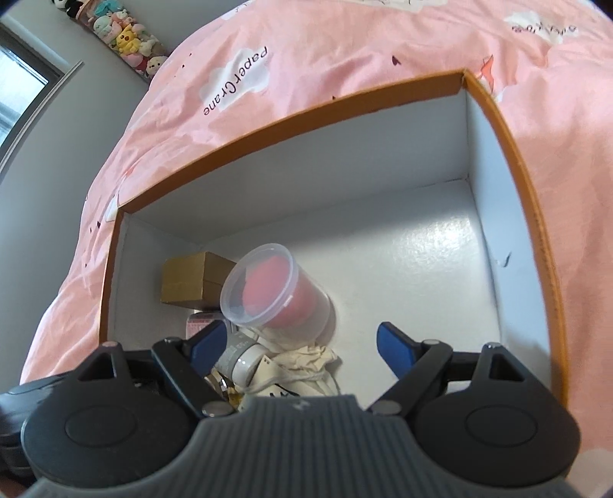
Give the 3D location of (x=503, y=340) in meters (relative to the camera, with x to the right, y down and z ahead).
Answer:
(0.139, 0.058, 0.157)

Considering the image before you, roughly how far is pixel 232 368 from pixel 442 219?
0.677 ft

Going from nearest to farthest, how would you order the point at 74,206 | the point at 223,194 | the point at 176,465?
the point at 176,465 < the point at 223,194 < the point at 74,206

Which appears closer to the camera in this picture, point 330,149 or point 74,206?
point 330,149

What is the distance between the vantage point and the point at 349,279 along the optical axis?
232mm

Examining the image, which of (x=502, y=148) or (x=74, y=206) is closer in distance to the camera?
(x=502, y=148)

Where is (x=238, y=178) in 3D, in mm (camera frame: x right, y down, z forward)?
(-48, -59, 206)

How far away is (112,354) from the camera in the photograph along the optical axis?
0.072 m

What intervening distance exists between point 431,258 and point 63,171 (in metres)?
1.658

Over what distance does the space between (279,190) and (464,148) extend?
14.6cm

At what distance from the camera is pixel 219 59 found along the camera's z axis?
1.359 ft

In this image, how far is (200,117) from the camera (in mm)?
462

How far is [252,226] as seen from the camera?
289 millimetres

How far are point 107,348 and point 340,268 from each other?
0.626 feet

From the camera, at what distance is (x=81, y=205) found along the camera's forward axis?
1.167 meters

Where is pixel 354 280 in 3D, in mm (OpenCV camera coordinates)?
(42, 19, 230)

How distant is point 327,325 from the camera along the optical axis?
22.5cm

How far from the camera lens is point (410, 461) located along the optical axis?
0.039 m

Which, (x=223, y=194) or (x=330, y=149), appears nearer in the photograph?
(x=330, y=149)

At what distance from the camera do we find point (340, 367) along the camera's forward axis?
213mm

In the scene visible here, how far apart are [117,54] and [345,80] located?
2059mm

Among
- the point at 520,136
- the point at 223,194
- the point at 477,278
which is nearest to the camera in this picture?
the point at 520,136

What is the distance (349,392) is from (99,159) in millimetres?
1753
